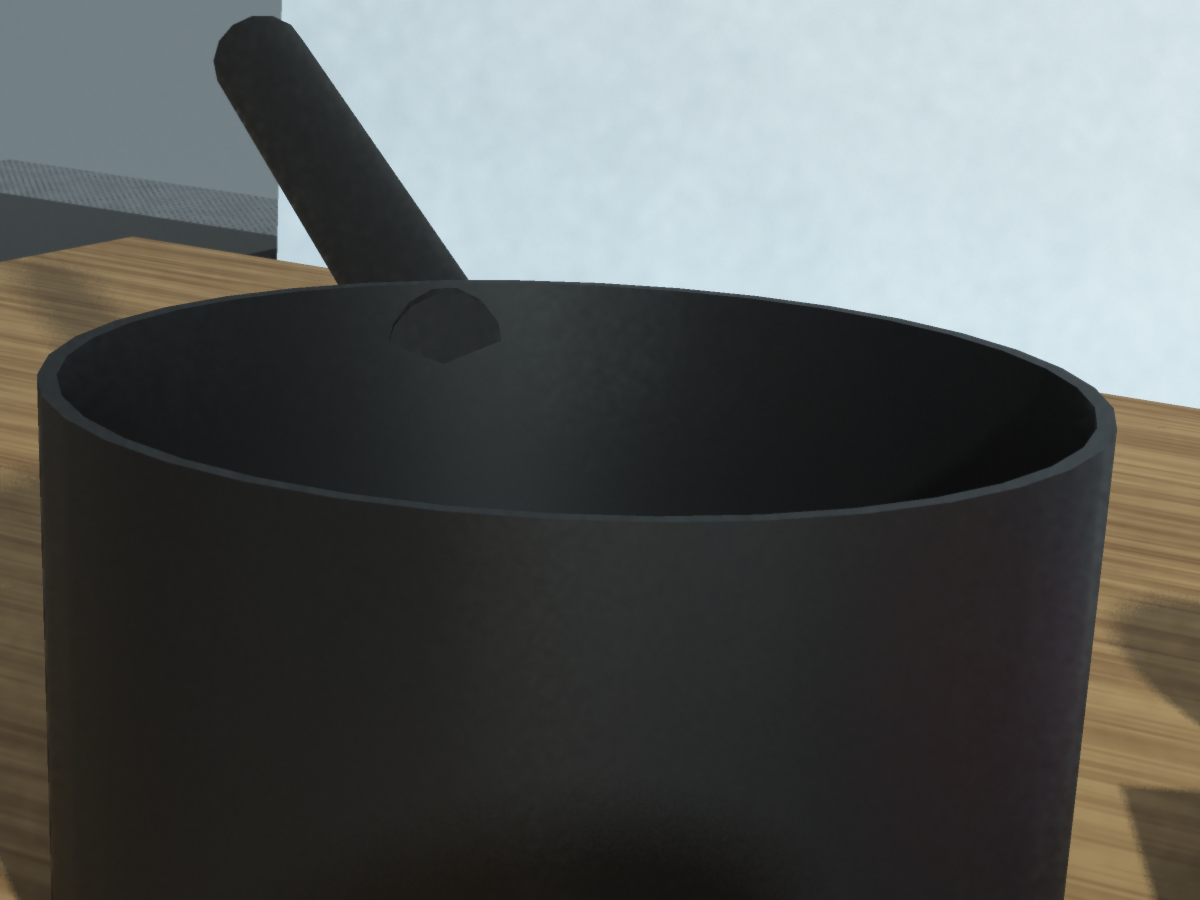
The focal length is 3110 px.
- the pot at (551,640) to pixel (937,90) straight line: 68.4 cm
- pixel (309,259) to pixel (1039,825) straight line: 79.1 cm
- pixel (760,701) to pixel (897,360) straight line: 14.3 cm
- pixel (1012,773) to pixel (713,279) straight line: 68.5 cm
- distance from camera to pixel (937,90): 107.3 cm
